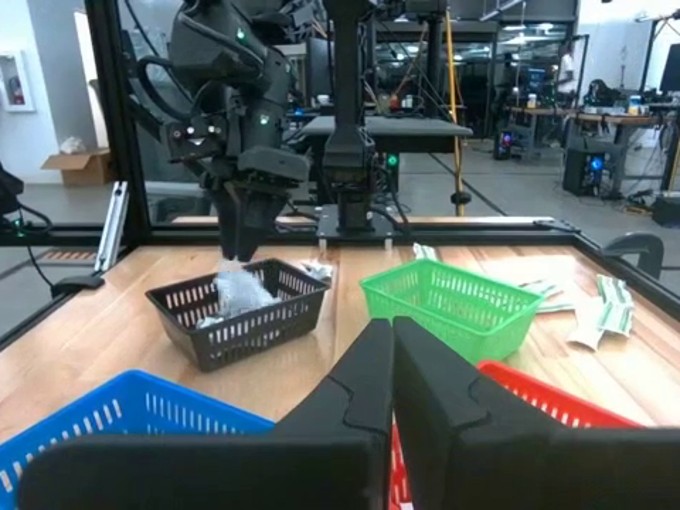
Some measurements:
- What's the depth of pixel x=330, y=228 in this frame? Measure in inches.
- 30.8 in.
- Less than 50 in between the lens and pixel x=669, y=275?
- No.
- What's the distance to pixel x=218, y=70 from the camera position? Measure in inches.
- 15.2 in.
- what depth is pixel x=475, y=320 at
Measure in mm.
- 501 mm.
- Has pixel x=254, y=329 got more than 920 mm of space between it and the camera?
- No.
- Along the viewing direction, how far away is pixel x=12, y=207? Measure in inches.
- 31.5 in.
